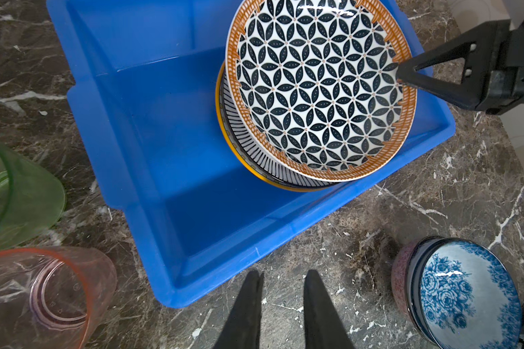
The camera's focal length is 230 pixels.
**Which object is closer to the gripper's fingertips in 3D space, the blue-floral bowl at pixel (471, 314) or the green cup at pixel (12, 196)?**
the green cup

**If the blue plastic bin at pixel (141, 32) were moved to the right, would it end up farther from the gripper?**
nope

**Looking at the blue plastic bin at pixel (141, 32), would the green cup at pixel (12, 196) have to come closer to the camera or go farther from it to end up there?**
farther

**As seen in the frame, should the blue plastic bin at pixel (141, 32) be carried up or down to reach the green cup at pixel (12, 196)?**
down

